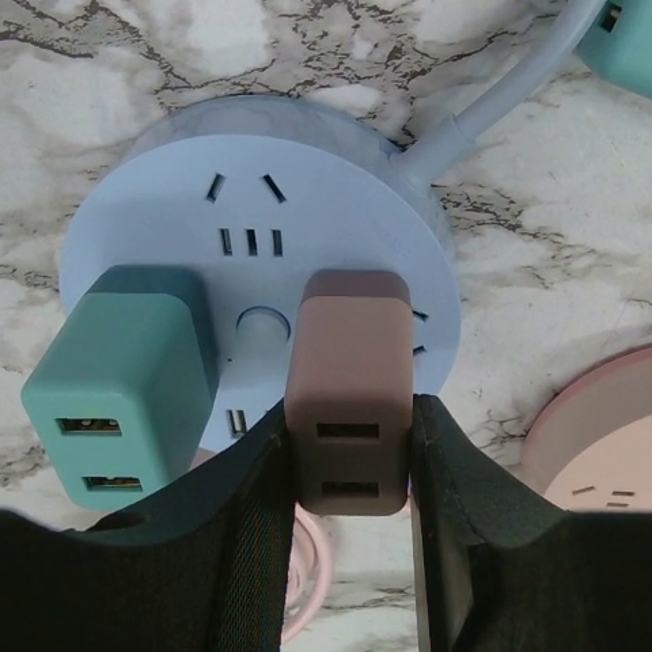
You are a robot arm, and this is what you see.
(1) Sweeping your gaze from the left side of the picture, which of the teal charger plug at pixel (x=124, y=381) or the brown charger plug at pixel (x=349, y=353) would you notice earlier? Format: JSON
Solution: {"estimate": "the teal charger plug"}
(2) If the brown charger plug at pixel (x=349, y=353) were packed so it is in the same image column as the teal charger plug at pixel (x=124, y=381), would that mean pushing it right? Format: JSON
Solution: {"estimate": "no"}
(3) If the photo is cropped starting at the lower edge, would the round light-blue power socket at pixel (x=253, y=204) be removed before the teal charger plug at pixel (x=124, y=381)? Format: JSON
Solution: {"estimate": "no"}
